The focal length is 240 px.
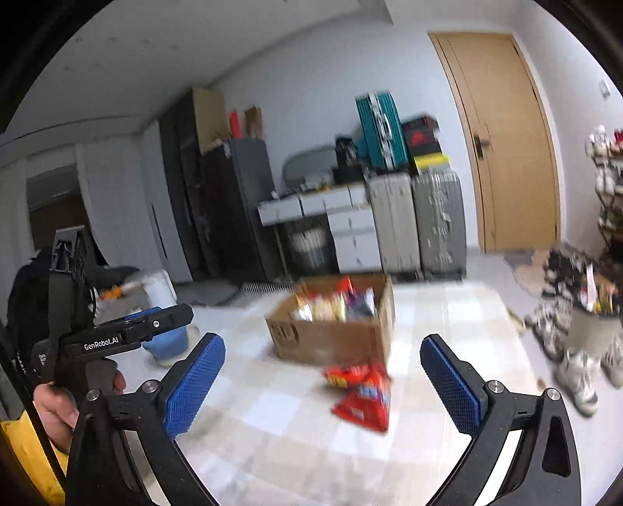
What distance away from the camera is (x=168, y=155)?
2608mm

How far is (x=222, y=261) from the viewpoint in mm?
2822

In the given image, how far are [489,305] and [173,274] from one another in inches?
155.01

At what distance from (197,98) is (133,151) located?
1.51 meters

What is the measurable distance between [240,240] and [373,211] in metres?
1.49

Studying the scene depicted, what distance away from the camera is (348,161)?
212.7cm

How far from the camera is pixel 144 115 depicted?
2.24m

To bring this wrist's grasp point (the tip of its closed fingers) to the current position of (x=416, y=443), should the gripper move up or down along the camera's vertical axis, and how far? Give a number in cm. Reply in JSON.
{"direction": "down", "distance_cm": 19.4}

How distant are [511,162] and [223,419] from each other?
3.22 m

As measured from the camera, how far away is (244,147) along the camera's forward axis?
7.723ft

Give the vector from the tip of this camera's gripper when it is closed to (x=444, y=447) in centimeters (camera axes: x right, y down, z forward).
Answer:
(15.8, 19.4, 8.4)

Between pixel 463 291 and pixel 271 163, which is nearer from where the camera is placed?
pixel 463 291

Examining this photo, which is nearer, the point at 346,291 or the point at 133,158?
the point at 346,291

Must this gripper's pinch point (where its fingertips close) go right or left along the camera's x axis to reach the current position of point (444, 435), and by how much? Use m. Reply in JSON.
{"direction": "right", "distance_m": 0.163}

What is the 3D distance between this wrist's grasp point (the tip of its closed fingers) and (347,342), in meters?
0.30

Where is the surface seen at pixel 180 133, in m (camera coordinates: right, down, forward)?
(-1.906, -1.829, 2.412)

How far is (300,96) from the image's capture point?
7.973 feet

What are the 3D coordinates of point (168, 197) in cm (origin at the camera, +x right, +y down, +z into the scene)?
(-222.7, -104.6, 283.9)

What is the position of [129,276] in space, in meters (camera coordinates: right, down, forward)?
(-1.911, 0.074, 1.813)

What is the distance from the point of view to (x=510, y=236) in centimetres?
218.9

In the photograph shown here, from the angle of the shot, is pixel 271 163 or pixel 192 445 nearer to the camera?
pixel 192 445

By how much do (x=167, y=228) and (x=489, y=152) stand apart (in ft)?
14.51

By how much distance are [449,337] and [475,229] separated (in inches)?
100.44

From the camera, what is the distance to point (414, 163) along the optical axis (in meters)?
1.94

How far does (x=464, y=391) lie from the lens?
0.209 feet

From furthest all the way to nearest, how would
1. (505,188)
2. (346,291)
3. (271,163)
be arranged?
(271,163) → (505,188) → (346,291)

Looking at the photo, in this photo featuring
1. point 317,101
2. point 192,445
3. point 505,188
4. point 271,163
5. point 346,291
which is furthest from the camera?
point 271,163
